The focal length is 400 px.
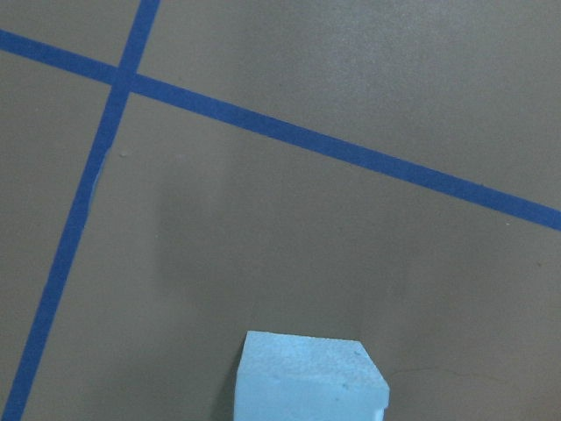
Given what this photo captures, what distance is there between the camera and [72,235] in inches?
8.37

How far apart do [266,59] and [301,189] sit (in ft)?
0.233

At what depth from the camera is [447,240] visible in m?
0.213

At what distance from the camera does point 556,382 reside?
213 mm

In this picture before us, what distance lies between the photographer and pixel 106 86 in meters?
0.212

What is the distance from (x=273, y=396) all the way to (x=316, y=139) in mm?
124

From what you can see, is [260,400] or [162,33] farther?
[162,33]

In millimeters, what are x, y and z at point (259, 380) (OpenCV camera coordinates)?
(-8, 65, 154)

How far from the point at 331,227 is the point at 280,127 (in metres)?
0.059

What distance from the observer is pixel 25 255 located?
0.213 meters

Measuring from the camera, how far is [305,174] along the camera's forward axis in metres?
0.213

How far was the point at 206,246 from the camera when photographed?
213 millimetres

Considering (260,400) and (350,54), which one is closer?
(260,400)

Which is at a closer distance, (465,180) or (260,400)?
(260,400)

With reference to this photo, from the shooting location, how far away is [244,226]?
0.213m

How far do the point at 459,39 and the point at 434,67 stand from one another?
2.0 cm

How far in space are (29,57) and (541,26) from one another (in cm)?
27.0

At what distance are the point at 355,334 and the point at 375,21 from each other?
165mm

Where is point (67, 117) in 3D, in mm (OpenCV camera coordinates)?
(-112, -48, 212)

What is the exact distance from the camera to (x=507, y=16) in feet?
0.696

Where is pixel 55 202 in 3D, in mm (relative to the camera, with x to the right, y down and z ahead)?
(-118, -4, 212)
